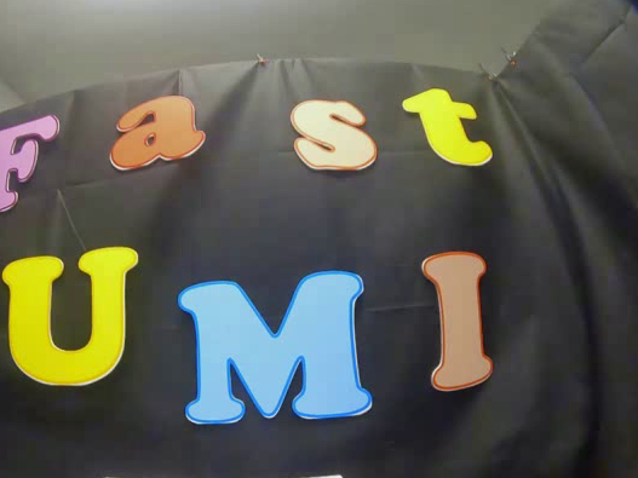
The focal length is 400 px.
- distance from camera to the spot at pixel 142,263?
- Maybe 27.5 in.
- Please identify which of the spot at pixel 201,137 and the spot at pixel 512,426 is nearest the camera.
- Closer: the spot at pixel 512,426
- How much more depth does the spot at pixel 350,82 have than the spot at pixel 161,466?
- Close to 16.3 in.
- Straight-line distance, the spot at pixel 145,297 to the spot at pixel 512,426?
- Looks like 31.2 in.
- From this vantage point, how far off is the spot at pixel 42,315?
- Its depth is about 24.6 in.
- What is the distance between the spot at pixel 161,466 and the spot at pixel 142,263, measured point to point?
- About 17.5 in apart.
